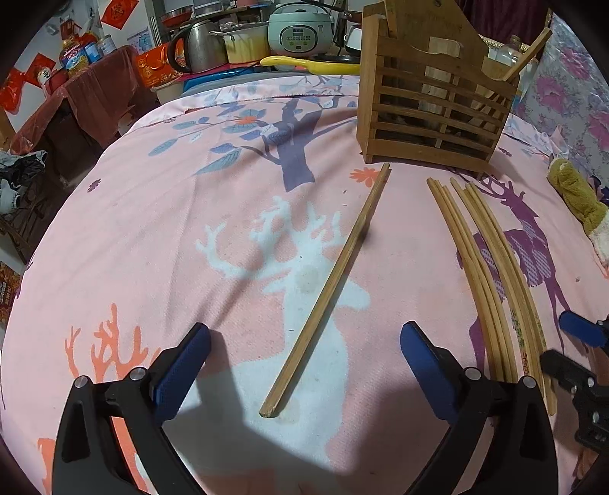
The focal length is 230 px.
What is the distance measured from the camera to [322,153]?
196mm

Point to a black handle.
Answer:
[172,53]

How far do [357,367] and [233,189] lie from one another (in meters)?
0.149

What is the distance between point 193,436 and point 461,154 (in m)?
0.296

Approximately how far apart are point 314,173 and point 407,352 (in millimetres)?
144

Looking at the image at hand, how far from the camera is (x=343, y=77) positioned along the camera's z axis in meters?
0.348

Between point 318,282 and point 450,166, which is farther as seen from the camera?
point 450,166

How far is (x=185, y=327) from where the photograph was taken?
11.1 centimetres

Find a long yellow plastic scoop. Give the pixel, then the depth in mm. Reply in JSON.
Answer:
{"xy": [308, 64], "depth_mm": 416}

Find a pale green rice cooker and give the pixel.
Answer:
(300, 30)

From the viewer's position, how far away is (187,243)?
142 millimetres

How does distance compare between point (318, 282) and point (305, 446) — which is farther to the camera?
point (318, 282)

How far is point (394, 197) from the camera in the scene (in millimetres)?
166

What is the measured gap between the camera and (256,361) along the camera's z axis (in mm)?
103

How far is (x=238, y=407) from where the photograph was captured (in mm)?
90

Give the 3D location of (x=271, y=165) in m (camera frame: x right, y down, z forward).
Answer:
(-0.029, -0.079, 0.185)

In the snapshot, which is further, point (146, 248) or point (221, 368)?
point (146, 248)

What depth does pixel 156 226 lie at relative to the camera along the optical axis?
0.151 metres

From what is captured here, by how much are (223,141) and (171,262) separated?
0.147 meters

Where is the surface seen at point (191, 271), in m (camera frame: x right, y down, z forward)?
(-0.069, 0.007, 0.130)
